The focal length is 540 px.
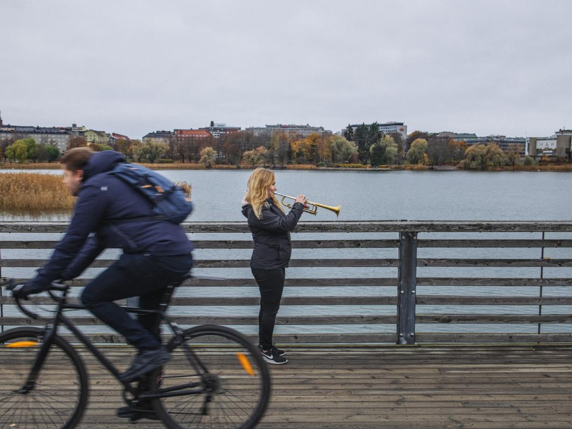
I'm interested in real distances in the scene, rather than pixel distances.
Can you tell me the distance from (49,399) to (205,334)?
107 cm

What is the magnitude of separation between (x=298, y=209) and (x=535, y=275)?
41.1 feet

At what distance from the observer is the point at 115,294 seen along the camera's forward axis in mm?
3048

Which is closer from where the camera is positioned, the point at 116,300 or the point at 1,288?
the point at 116,300

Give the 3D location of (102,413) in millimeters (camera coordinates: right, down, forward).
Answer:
(-1278, 1388, 3779)

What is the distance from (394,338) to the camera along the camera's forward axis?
17.6 feet

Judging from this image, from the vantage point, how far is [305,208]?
4838mm

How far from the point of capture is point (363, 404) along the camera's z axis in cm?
399

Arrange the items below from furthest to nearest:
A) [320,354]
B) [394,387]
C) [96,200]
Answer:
[320,354]
[394,387]
[96,200]

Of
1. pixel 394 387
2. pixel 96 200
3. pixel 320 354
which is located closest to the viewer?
pixel 96 200

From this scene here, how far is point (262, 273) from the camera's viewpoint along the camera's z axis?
4.66 m

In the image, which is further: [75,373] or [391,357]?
[391,357]

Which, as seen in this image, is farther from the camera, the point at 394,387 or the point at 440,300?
the point at 440,300

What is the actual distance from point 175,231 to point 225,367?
88 cm

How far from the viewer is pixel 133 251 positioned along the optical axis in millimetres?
3008

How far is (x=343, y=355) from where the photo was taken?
5100 millimetres

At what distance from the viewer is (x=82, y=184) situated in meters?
3.11

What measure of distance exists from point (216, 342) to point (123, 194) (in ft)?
3.29

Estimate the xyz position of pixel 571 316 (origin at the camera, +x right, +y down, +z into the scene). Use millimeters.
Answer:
(2808, 999, 5384)

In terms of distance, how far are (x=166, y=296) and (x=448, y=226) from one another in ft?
10.2

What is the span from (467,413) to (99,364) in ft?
10.0

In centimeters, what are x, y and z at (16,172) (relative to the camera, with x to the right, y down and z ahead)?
(-1567, -245, 3151)

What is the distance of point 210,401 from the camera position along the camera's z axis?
3220 mm
